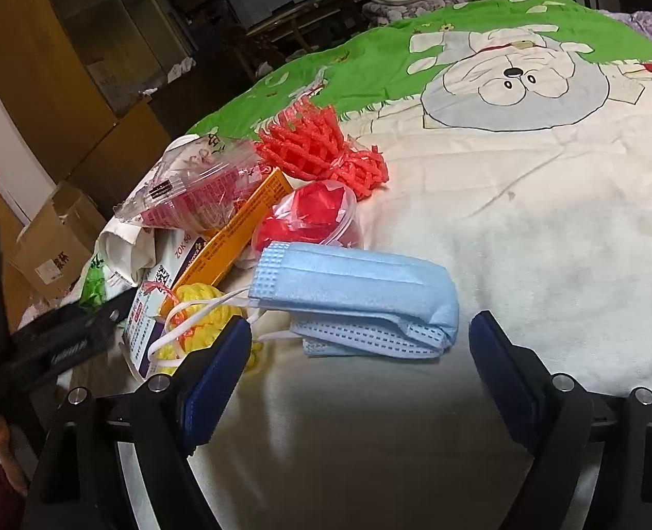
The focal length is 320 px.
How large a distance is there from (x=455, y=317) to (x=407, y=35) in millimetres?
460

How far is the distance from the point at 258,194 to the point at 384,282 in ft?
0.289

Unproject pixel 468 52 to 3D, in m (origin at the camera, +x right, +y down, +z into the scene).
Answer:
(0.152, -0.232, 0.265)

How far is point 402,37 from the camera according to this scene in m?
0.378

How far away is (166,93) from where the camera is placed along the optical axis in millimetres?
872

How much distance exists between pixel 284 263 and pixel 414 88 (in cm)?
23.8

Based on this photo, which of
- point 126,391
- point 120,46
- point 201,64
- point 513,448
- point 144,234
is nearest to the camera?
point 513,448

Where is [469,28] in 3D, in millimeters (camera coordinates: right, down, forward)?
(192, -326, 316)

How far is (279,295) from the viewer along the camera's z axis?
0.350 feet

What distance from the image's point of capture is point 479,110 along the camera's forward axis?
189 millimetres

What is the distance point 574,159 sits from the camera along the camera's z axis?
122 mm

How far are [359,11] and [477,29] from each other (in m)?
2.161

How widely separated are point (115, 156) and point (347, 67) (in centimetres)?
87.3

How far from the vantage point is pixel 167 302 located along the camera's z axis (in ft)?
0.521

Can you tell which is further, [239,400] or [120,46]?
[120,46]

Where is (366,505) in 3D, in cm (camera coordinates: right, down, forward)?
(1.1, 8.3, 8.5)

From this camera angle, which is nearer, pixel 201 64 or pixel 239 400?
pixel 239 400

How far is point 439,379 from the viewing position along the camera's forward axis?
0.102 metres

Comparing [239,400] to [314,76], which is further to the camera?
[314,76]

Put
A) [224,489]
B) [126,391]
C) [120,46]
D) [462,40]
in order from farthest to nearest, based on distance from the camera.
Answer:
[120,46]
[462,40]
[126,391]
[224,489]

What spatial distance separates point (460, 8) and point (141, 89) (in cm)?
114.4

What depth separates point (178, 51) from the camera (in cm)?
143.3

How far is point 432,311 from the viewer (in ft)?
0.333
